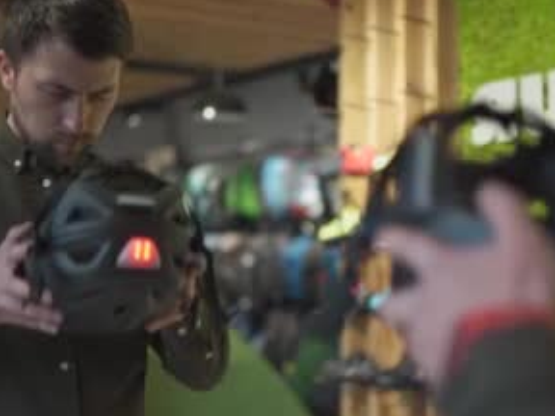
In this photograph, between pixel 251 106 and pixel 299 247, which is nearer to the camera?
pixel 299 247

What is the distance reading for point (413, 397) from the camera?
12.2 ft

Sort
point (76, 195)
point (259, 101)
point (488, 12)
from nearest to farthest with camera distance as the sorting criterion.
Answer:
1. point (76, 195)
2. point (488, 12)
3. point (259, 101)

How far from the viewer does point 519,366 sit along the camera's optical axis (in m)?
0.49

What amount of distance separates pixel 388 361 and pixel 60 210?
275 cm

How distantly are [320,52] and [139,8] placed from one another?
2015 millimetres

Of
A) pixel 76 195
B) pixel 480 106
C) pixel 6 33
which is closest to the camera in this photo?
pixel 480 106

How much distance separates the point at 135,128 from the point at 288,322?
4.31 m

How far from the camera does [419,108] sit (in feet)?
12.1

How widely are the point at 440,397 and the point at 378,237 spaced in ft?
0.37

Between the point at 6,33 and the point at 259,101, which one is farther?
the point at 259,101

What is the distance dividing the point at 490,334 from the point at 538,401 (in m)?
0.04

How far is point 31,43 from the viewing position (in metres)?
1.53

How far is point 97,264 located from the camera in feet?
4.00

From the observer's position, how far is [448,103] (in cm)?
364

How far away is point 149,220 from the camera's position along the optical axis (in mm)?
1259

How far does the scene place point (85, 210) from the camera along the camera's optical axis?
123 centimetres

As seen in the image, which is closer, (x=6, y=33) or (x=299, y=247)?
(x=6, y=33)

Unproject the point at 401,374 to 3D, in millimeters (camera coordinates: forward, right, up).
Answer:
(3548, 422, -566)

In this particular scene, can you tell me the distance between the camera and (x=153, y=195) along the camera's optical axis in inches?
50.7

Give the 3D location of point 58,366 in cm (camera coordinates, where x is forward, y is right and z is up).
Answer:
(153, -32, -23)

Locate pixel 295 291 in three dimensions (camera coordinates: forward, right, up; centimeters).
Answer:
(813, 14, -65)

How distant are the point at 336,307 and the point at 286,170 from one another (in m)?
5.41
